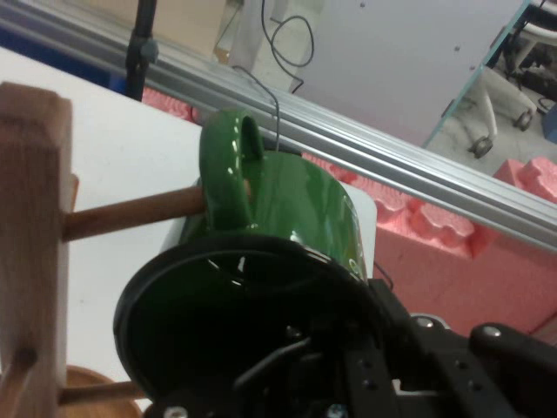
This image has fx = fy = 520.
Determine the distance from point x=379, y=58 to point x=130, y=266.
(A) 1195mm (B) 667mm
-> B
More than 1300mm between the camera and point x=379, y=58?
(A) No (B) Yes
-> A
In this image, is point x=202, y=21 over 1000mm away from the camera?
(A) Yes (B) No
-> B
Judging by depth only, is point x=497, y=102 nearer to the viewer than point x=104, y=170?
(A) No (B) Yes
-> A
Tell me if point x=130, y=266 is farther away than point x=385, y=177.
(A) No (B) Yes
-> A
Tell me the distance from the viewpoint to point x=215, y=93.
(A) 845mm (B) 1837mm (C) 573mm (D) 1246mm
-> A
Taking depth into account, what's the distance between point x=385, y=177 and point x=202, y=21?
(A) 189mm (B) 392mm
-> B
